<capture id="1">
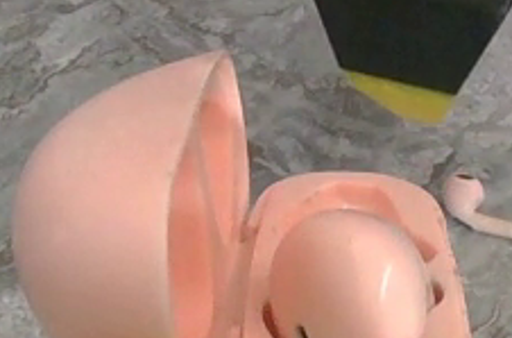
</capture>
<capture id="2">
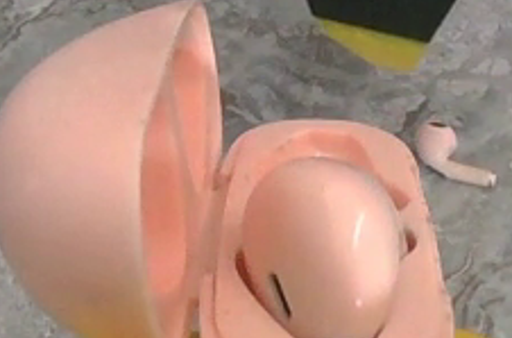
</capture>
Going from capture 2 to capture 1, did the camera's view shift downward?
No.
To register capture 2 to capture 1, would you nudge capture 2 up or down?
Down.
